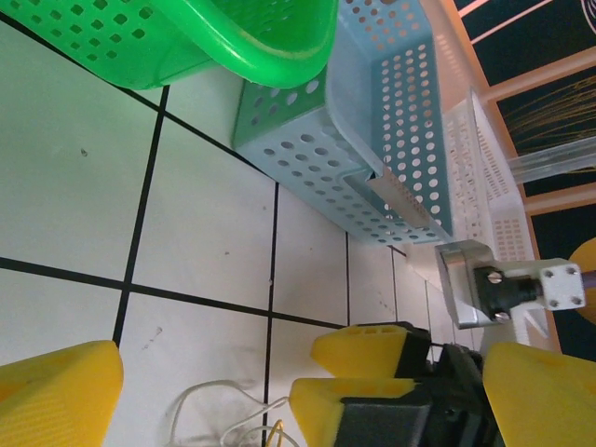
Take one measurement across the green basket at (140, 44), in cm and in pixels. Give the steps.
Physical span ≈ 12.2 cm
Edges: (54, 44), (331, 44)
Span in pixels = 331 - 54 = 277 px
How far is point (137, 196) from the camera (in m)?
0.185
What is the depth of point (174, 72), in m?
0.166
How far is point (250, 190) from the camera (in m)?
0.253
